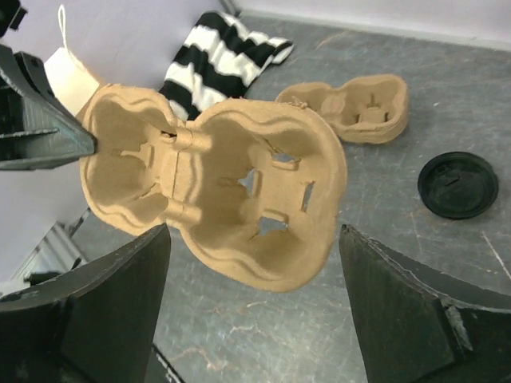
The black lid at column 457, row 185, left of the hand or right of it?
Right
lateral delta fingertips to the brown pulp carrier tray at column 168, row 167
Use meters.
Left 0.062 meters
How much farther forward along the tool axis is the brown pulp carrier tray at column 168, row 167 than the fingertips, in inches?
3.5 inches
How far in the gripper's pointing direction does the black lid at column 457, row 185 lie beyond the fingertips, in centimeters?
21.6 centimeters
